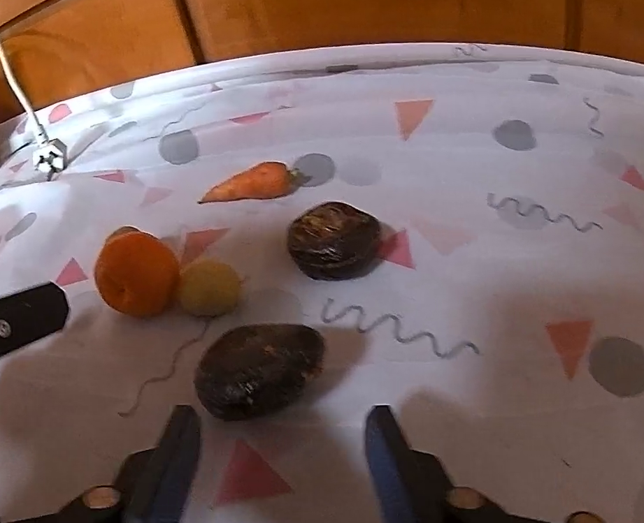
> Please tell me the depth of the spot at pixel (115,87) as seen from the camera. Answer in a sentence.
The spot at pixel (115,87) sits about 38.3 centimetres away.
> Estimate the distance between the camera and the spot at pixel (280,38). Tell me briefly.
Approximately 38.5 centimetres.
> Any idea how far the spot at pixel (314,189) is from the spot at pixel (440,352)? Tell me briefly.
Estimated: 13.0 centimetres.
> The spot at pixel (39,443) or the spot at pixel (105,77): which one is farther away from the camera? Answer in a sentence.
The spot at pixel (105,77) is further.
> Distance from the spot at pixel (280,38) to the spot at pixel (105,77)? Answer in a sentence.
The distance is about 20.4 centimetres.
